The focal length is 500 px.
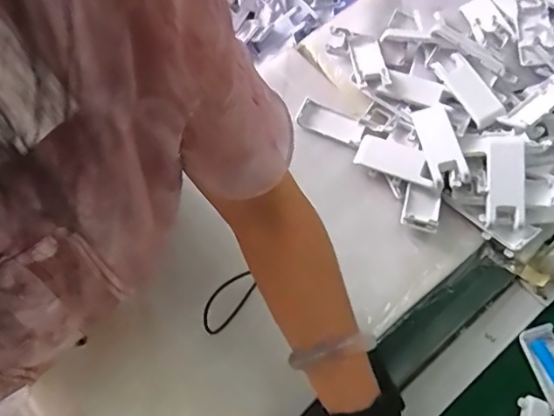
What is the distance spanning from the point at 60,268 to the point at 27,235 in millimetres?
49

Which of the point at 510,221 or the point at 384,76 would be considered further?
the point at 384,76

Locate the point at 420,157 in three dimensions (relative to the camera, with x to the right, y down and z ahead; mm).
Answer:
(163, -57, 564)

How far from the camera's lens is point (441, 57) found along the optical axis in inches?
24.24

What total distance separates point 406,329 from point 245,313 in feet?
0.574

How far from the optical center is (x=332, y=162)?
2.005 feet

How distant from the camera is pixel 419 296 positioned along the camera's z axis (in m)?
0.547

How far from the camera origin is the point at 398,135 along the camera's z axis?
1.941 feet

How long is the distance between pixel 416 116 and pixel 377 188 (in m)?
0.096

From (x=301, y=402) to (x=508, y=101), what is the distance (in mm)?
424

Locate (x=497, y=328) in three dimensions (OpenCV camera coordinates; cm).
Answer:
(23.5, 12.8, 53.0)

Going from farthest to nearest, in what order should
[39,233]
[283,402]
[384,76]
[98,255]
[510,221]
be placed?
1. [384,76]
2. [510,221]
3. [283,402]
4. [98,255]
5. [39,233]

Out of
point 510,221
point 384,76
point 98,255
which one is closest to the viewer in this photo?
point 98,255

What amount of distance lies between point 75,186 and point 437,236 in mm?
420

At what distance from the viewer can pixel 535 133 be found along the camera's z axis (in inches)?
22.02

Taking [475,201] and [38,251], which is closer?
[38,251]

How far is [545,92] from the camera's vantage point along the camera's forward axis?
1.936 ft

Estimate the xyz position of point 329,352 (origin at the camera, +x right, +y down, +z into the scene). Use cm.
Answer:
(4.0, 10.9, 37.4)

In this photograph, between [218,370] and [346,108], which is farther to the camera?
[346,108]

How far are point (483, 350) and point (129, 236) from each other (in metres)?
0.388

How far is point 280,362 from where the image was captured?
48.1 cm

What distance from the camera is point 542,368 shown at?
51.3 cm

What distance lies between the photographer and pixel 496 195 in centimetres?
53.5
